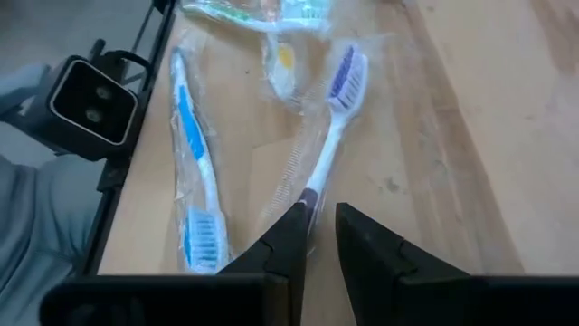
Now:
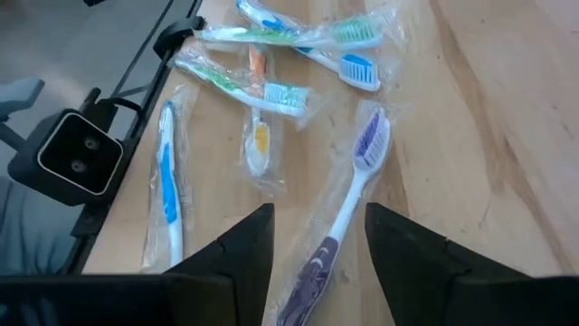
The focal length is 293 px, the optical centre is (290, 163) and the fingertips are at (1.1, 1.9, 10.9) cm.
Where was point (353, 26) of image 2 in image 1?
out of view
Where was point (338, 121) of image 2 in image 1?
[363, 32]
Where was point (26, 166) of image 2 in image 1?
[41, 115]
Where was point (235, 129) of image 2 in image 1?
[251, 63]
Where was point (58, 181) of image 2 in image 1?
[75, 130]
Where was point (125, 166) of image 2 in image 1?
[141, 117]
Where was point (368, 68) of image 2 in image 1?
out of view
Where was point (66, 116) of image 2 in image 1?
[73, 63]
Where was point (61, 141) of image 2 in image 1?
[72, 90]
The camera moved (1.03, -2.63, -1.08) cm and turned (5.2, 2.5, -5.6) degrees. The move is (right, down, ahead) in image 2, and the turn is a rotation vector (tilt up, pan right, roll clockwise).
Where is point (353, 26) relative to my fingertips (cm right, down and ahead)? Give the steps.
Match in image 1: out of view, so can't triangulate
Estimated depth ≈ 16.9 cm
Right of the camera = (x − centre x) × depth / focal length = (353 − 290) × 16.9 / 293 = 3.6 cm
Down from the camera = (y − centre y) × depth / focal length = (26 − 163) × 16.9 / 293 = -7.9 cm
Offset = (right, down, depth) − fingertips = (3.6, -7.9, 16.9) − (1.1, 1.9, 10.9) = (2.5, -9.8, 6.0) cm
Would closing now pinch that exact spot? no
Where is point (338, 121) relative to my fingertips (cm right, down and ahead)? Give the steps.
Match in image 1: (363, 32)
Lens distortion: small
Corrected for the turn = (363, 32) rotated by (-5.2, -2.5, 5.6) degrees = (358, 71)
Disparity in y = 71 − 121 = -50 px
Pixels from centre = 71 − 163 = -92 px
Depth = (focal length × move down − pixels from centre × move ahead) / disparity = (293 × (-2.63) − (-92) × (-1.08)) / (-50) = (-770.59 − 99.36) / (-50) = -869.95 / (-50) = 17.4 cm
Right of the camera = (x − centre x) × depth / focal length = (338 − 290) × 17.4 / 293 = 2.9 cm
Down from the camera = (y − centre y) × depth / focal length = (121 − 163) × 17.4 / 293 = -2.5 cm
Offset = (right, down, depth) − fingertips = (2.9, -2.5, 17.4) − (1.1, 1.9, 10.9) = (1.8, -4.4, 6.5) cm
Would closing now pinch that exact spot? no
